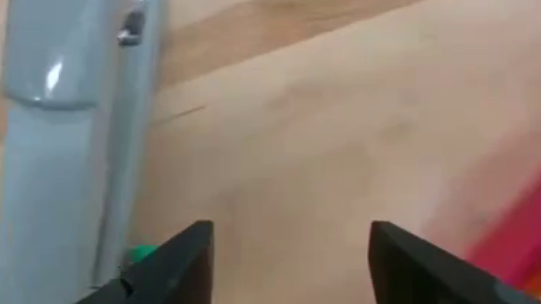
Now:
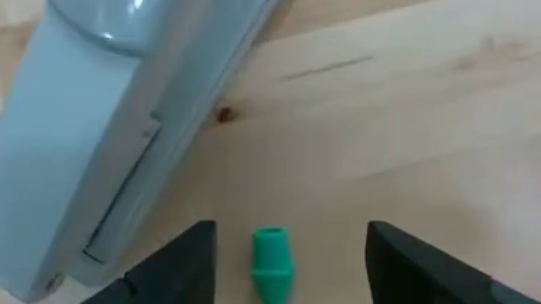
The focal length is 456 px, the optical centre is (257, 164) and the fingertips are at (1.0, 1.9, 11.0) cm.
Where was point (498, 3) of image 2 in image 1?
[294, 58]
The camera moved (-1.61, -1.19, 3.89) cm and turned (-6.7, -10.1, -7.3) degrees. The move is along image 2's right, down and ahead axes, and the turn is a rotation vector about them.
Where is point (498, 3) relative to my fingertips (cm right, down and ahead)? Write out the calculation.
Match in image 1: (294, 58)
Lens distortion: small
Corrected for the turn = (294, 58) rotated by (6.7, 10.1, 7.3) degrees = (398, 7)
Parallax in x = 398 - 498 = -100 px
Pixels from centre = 398 - 257 = 141 px
Depth = (focal length * move right - pixels from centre * move ahead) / parallax = (456 * (-1.61) - 141 * 3.89) / (-100) = (-734.16 - 548.49) / (-100) = -1282.65 / (-100) = 12.8 cm
Right of the camera = (x - centre x) * depth / focal length = (498 - 257) * 12.8 / 456 = 6.8 cm
Down from the camera = (y - centre y) * depth / focal length = (3 - 164) * 12.8 / 456 = -4.5 cm
From the fingertips = (right, down, depth) - fingertips = (6.8, -4.5, 12.8) - (1.0, 1.9, 11.0) = (5.8, -6.4, 1.8) cm
Is that point where the fingertips would close? no
